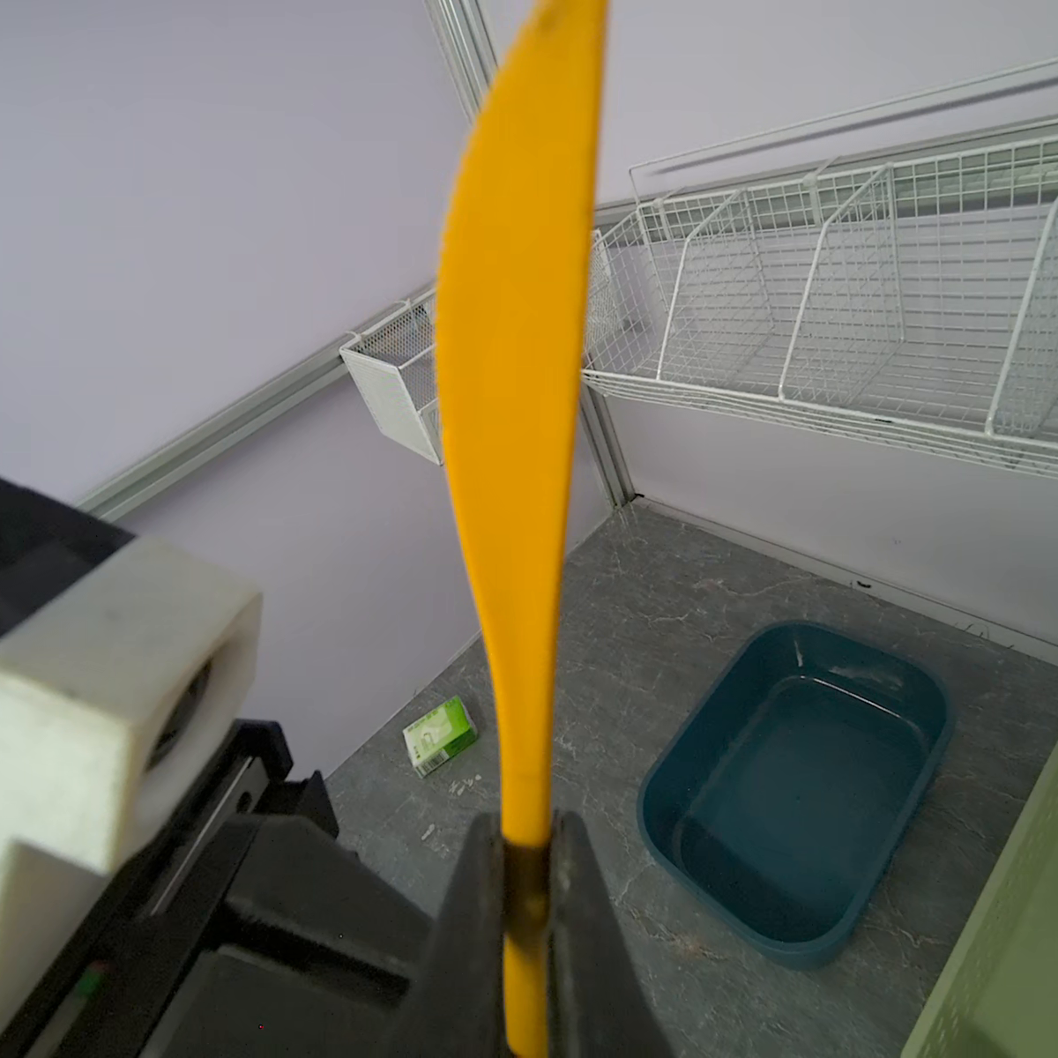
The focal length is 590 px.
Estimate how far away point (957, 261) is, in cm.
42.3
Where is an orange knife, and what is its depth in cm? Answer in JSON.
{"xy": [516, 367], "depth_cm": 6.0}
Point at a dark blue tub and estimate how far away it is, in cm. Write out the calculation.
Position in the image: (800, 787)
Opposite edges: (718, 912), (864, 644)
Apparent span = sqrt((864 - 718)**2 + (912 - 644)**2) = 305 px
Actual span ~ 23.9 cm
Depth = focal length * actual span / apparent span = 590 * 23.9 / 305 = 46.2 cm
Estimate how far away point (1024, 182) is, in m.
0.361
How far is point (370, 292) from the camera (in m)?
0.658
